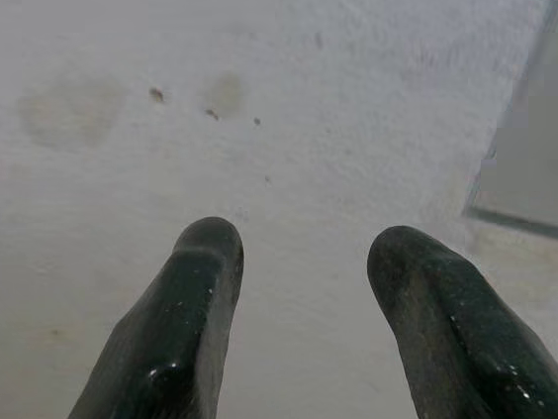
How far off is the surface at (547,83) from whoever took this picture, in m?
roughly 0.200 m
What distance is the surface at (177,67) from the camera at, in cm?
roughly 23.6 cm
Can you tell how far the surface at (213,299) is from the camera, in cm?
roughly 6.8 cm
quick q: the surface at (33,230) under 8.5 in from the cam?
nope
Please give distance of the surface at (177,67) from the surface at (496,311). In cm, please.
roughly 22.0 cm
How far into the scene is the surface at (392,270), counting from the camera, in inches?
roughly 3.5 in
